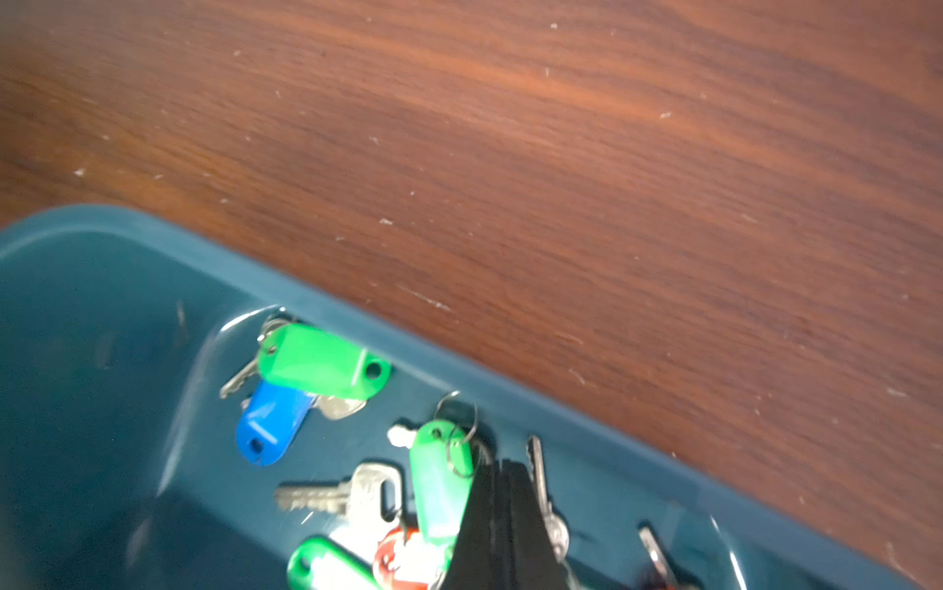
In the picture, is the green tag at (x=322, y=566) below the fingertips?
Yes
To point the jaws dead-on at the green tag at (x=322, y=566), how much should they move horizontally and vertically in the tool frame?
Left by 6.3 centimetres; down by 5.6 centimetres
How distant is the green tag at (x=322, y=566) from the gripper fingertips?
8.4 centimetres
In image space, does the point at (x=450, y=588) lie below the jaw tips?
Yes
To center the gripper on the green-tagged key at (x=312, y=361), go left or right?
Left
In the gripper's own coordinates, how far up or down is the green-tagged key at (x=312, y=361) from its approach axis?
Up by 1.1 centimetres
